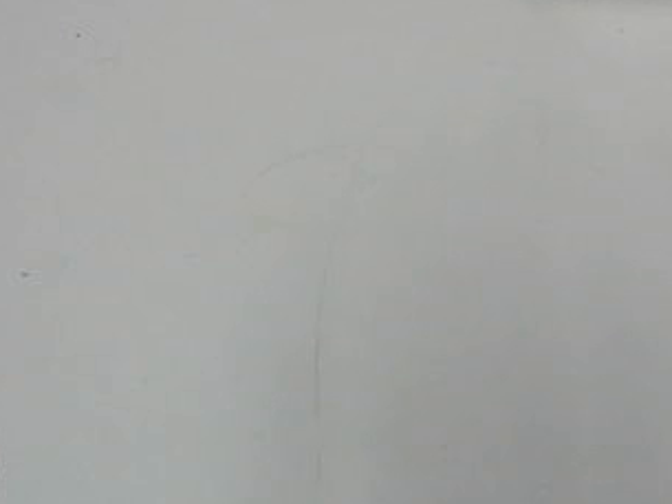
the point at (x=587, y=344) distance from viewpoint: 0.418 m
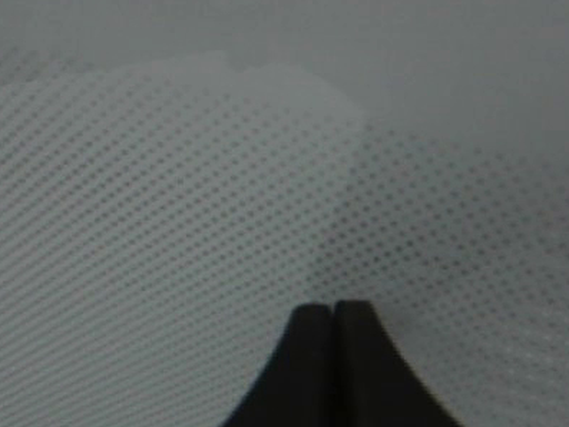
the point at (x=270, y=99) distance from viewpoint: 0.141 m
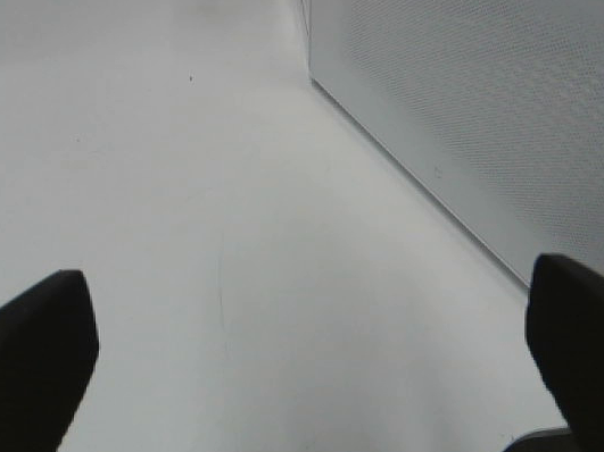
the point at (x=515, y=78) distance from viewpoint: 0.325 m
